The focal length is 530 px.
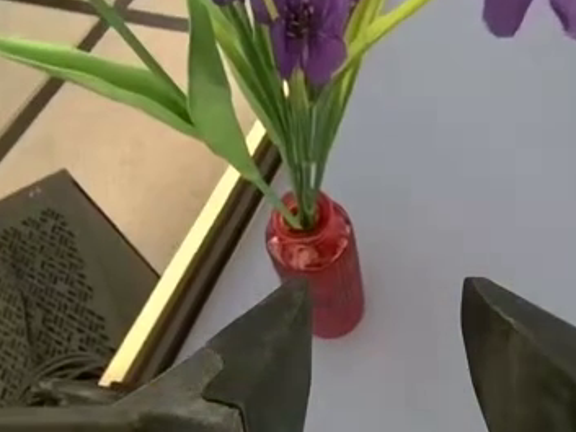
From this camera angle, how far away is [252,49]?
0.222 meters

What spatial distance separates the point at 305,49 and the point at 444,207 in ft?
0.909

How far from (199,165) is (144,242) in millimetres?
285

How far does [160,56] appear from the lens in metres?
1.927

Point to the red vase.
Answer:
(319, 258)

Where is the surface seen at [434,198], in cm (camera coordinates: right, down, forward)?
(12.5, -1.5, 43.9)

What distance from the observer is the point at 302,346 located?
0.092 metres

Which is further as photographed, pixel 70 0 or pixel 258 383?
pixel 70 0

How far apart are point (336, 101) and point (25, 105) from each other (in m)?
1.935

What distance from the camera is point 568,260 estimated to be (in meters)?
0.388

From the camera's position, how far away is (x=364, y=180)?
0.460m

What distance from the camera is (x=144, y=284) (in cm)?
90.9

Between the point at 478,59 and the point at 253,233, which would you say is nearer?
the point at 253,233

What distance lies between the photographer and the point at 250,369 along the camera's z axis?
2.71 inches

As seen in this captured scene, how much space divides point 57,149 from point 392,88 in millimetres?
1513

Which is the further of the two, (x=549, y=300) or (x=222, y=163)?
(x=222, y=163)

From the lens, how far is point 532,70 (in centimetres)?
49.2

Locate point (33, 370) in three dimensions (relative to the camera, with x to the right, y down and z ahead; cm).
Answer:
(-33.7, 20.6, 73.6)
